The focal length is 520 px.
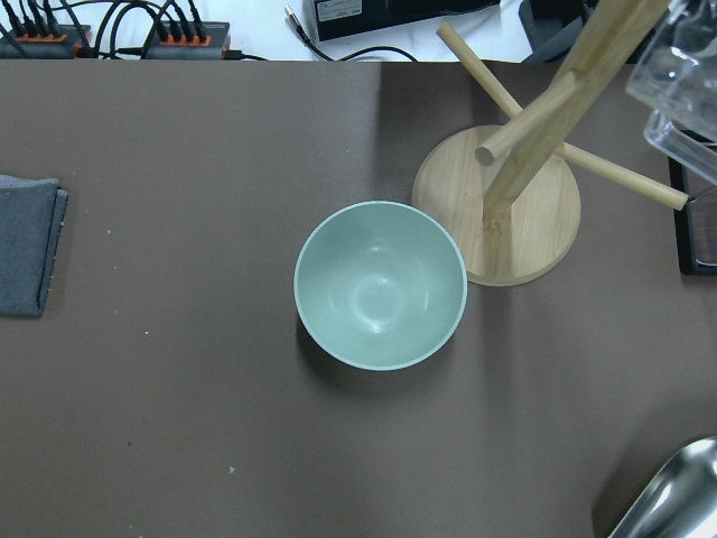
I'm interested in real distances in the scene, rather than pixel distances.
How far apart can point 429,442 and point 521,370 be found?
0.100 m

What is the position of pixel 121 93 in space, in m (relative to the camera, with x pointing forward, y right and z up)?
(0.514, -0.237, 0.173)

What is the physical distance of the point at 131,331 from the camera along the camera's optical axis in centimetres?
45.9

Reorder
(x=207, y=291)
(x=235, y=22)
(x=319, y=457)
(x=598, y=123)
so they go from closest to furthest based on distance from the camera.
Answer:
(x=319, y=457) → (x=207, y=291) → (x=598, y=123) → (x=235, y=22)

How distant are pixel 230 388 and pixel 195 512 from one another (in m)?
0.102

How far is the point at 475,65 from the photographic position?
33.5cm

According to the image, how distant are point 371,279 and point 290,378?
110 millimetres

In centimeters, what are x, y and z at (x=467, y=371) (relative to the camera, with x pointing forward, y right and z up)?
(44.6, 9.3, -9.0)

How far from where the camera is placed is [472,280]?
0.461 meters

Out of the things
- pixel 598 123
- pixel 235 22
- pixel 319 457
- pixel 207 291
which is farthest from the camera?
pixel 235 22

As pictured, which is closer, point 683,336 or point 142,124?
point 683,336

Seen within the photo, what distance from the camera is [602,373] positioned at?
0.444 meters

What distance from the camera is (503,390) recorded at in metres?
0.442

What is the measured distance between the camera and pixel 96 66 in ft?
1.712

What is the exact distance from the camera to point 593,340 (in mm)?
451

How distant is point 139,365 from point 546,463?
35.5cm

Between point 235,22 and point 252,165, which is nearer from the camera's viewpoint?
point 252,165

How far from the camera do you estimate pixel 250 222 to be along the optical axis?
48.1cm

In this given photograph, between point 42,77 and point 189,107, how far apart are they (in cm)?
15.7

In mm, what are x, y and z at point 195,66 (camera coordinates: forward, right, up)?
(520, -165, 201)

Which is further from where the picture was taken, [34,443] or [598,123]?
[598,123]

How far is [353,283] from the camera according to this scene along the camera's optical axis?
1.489ft

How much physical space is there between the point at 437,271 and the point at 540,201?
123 millimetres
